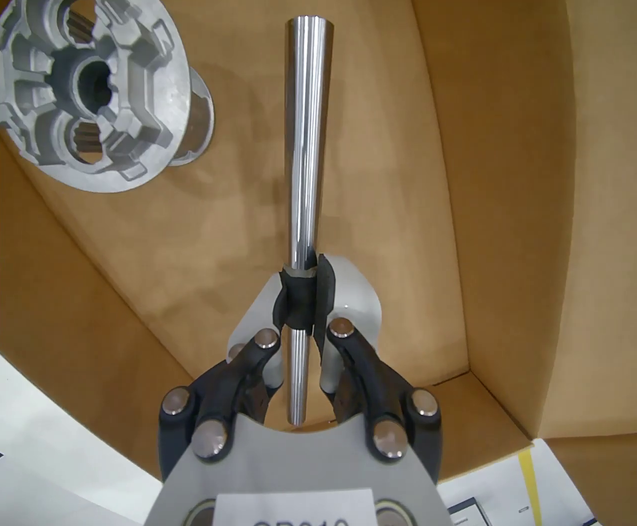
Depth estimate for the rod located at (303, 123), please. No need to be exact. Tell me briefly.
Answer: I'd say 8 cm.
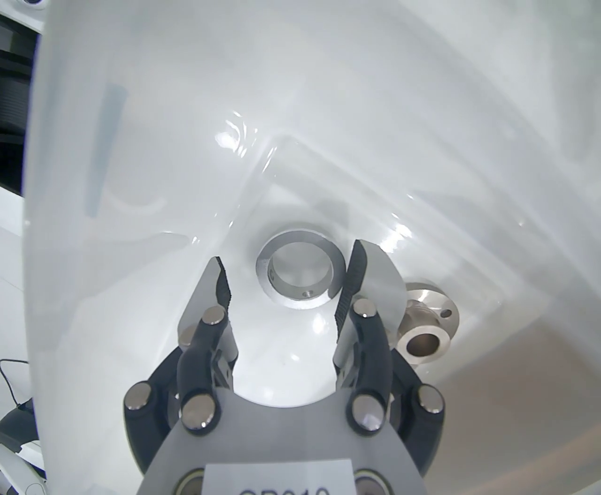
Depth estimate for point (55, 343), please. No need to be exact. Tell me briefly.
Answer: I'd say 21 cm.
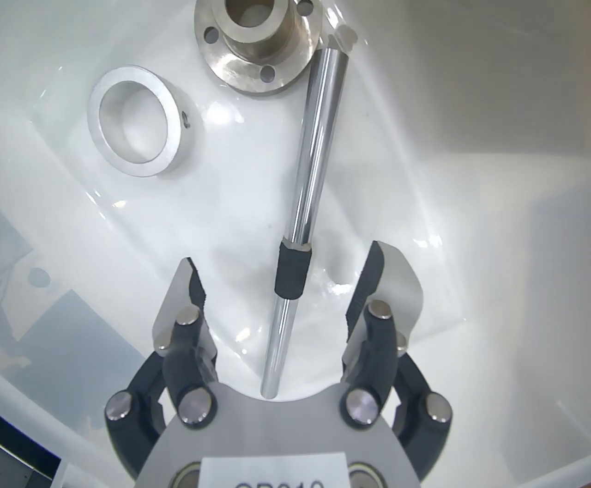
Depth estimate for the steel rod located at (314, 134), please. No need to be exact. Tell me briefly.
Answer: I'd say 11 cm.
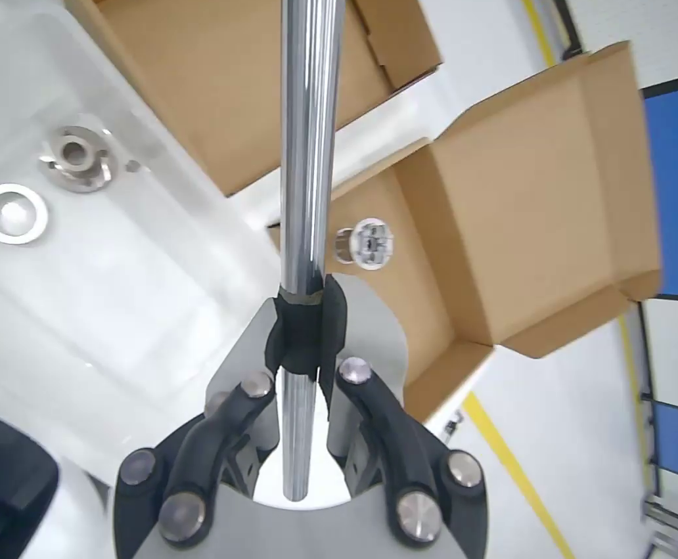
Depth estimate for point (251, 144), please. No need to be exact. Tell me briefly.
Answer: I'd say 34 cm.
